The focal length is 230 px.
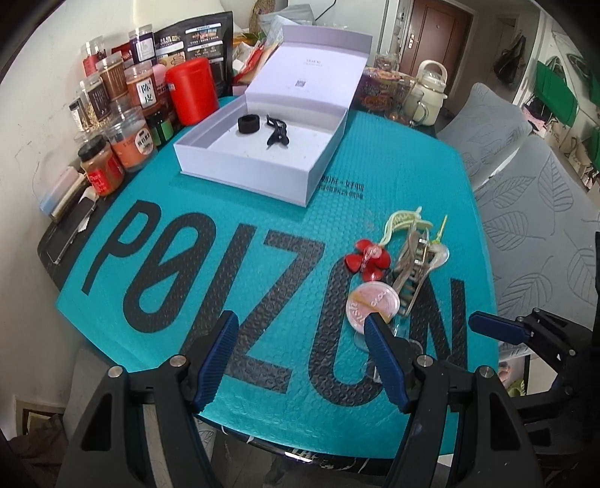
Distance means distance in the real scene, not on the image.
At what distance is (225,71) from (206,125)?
24.9 centimetres

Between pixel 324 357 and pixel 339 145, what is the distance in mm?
350

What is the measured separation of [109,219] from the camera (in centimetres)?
28.0

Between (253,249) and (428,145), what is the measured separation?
0.43m

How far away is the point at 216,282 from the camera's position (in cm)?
23.9

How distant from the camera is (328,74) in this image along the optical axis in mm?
371

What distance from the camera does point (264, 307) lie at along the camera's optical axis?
0.750ft

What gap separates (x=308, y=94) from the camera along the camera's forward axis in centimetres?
37.0

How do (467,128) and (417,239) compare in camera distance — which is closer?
(417,239)

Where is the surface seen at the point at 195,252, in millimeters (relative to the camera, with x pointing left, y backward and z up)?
(124, -257, 2)

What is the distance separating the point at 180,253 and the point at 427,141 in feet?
1.72

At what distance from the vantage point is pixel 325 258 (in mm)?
262

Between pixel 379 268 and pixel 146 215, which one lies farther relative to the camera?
pixel 146 215

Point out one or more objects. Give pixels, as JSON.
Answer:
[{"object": "white box", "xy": [262, 158]}, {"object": "black ring", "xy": [249, 123]}]

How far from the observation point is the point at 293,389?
18.5 centimetres

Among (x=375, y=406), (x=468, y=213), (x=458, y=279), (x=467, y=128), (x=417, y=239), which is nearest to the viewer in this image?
(x=375, y=406)

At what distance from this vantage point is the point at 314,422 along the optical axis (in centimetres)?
16.7

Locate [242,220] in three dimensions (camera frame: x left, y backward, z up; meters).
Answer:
(0.071, -0.284, 0.042)
